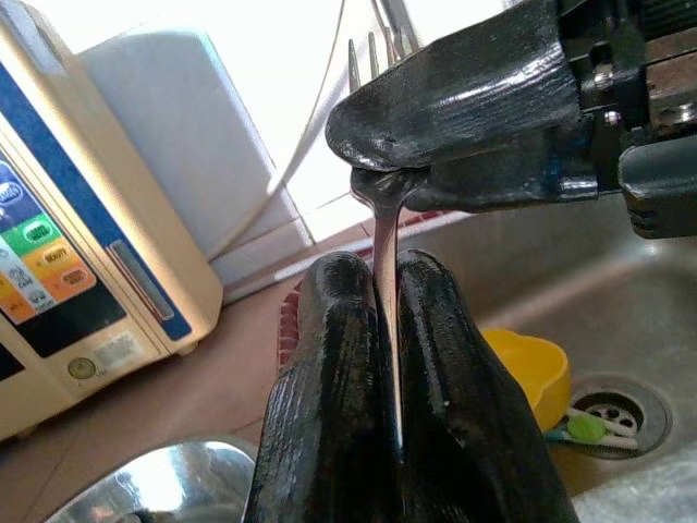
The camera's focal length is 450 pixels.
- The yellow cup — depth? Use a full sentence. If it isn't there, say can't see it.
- In this image, the depth of the yellow cup is roughly 0.359 metres.
